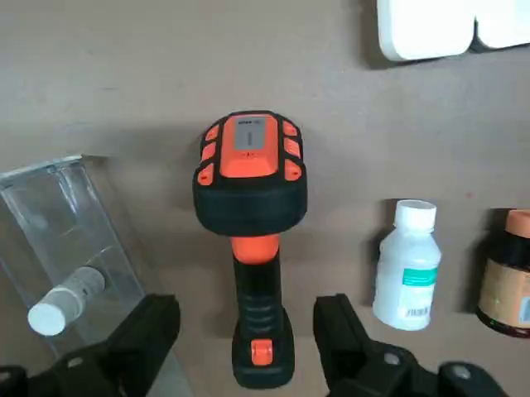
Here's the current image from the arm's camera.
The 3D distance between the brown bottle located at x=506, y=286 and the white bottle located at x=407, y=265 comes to 88 mm.
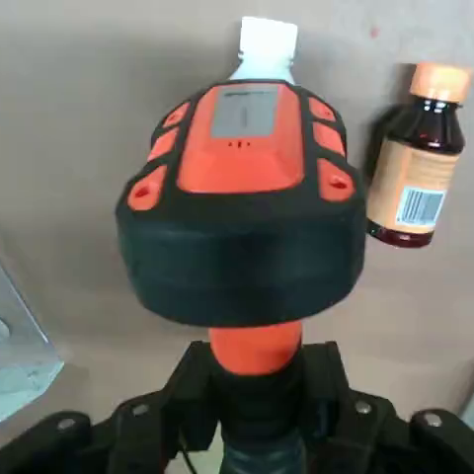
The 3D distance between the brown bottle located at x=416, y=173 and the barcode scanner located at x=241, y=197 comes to 151 mm.
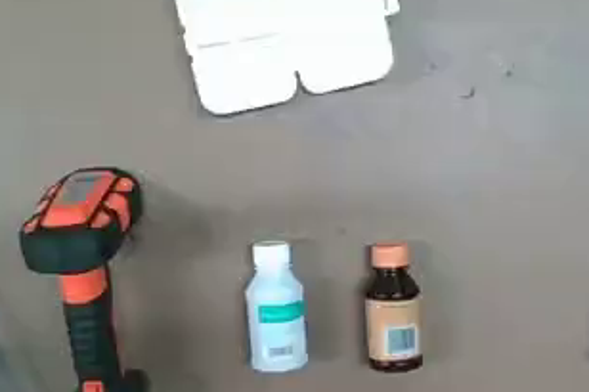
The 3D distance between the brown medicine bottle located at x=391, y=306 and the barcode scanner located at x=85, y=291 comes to 223 mm.
